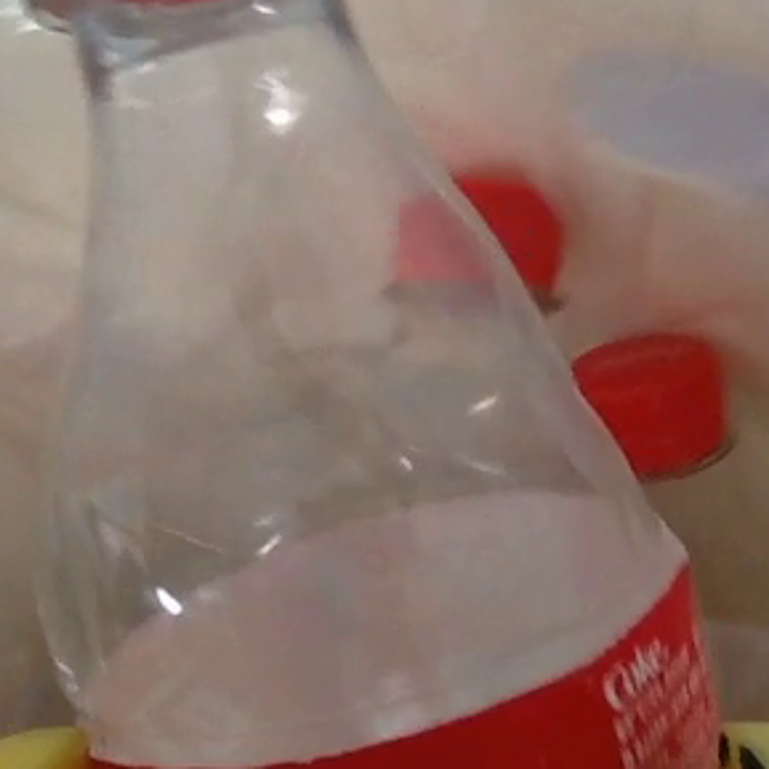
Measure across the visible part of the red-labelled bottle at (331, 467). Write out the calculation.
True size ≈ 5.0 cm
Edges: (55, 489), (612, 446)
Size in pixels = √((612 - 55)² + (489 - 446)²) = 559 px
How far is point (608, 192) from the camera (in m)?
0.162
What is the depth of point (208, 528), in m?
0.085
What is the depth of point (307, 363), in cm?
8.7
